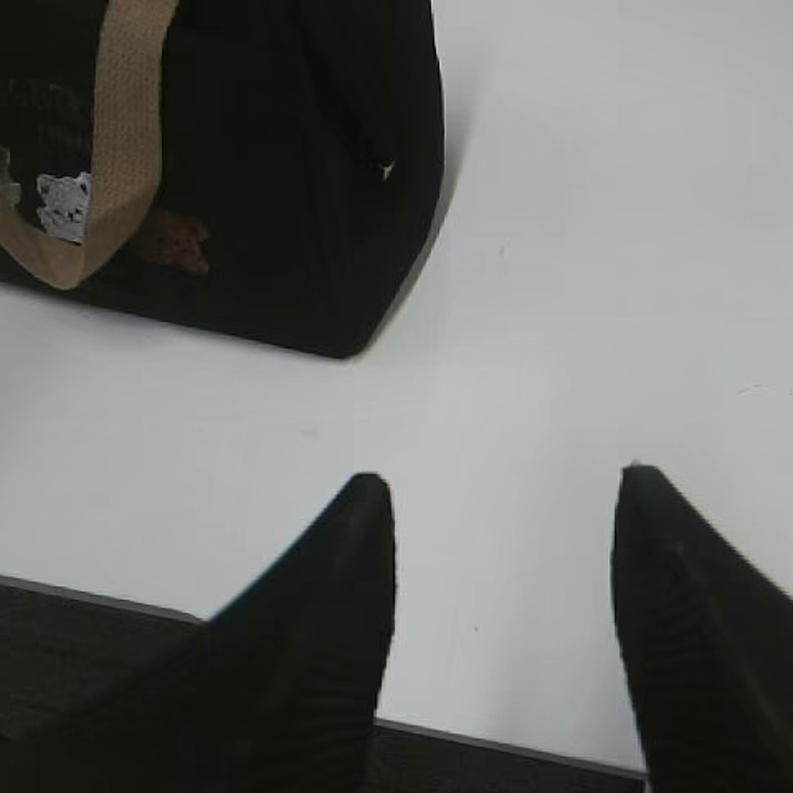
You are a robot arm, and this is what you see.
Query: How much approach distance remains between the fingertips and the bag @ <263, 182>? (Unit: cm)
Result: Roughly 23.3 centimetres
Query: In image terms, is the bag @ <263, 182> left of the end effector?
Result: Yes
